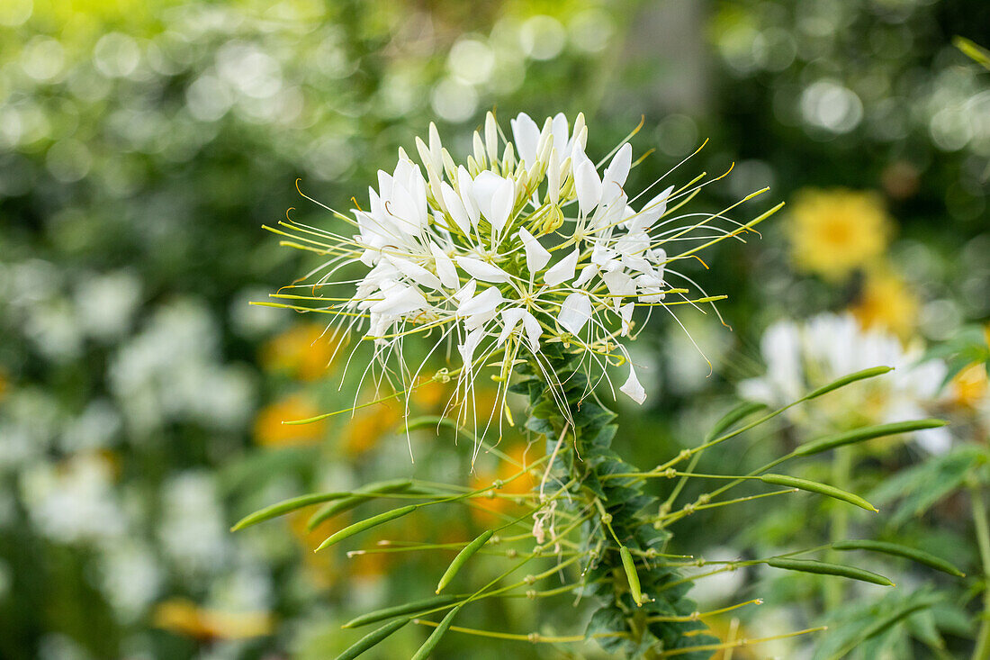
The z-distance from the camera to the white petal at 494,197 is 11 inches.
Of the pair the cleome flower at 511,256 and the blurred white flower at 841,357, the one farther out is the blurred white flower.
The green seed pod at 865,435 has a depth from the camera of 11 inches.
Relative to the camera, the spot at pixel 891,393 sits at a depth of 20 inches.
The spot at pixel 651,293 sits 11 inches from the camera.
By my estimate, the spot at pixel 859,394 is 20 inches from the camera.
In the real scene, the cleome flower at 511,256 and the blurred white flower at 841,357 are separated by 11 inches, point to point.
